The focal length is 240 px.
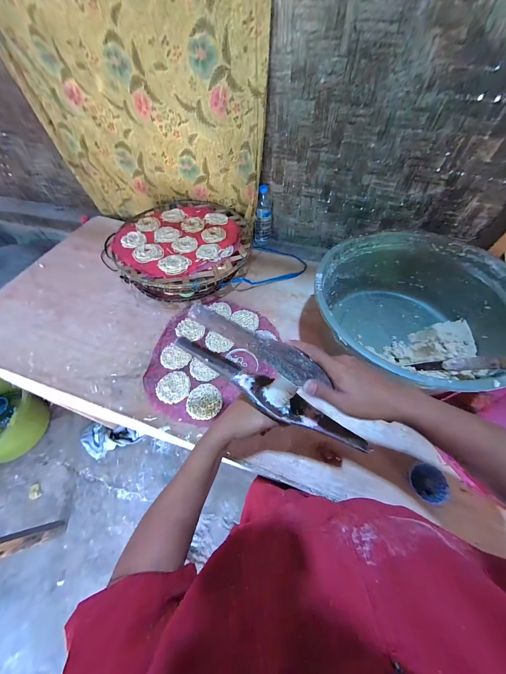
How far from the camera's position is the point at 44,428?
147.5 centimetres

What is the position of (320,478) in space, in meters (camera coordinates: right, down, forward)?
(0.127, 0.269, 0.457)

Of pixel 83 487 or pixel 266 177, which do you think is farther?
pixel 83 487

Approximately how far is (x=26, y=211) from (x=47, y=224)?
0.109 metres

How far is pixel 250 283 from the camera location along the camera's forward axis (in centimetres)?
73.4

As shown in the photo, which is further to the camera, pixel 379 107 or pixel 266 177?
pixel 266 177

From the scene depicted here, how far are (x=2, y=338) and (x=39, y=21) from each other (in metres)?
0.810

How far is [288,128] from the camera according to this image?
2.349 feet

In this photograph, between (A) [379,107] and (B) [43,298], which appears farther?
(B) [43,298]

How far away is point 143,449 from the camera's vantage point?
1364 mm

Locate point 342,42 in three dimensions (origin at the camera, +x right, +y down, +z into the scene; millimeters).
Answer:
(202, -667, 547)

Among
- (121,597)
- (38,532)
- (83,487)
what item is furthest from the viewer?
(83,487)

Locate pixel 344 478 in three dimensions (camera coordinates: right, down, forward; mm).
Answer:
(172, 268, 456)

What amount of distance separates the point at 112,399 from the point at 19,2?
0.993m

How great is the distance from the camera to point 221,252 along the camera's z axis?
0.697 meters

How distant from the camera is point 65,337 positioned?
68.3cm

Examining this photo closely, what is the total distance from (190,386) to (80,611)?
371 millimetres

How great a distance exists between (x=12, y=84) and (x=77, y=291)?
2.601 ft

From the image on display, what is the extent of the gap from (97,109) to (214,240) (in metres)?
0.547

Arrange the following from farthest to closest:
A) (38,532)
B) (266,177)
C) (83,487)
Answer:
(83,487), (38,532), (266,177)

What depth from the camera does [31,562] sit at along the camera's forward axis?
1128 millimetres

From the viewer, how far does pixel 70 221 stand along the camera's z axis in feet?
4.331

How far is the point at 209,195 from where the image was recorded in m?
0.846
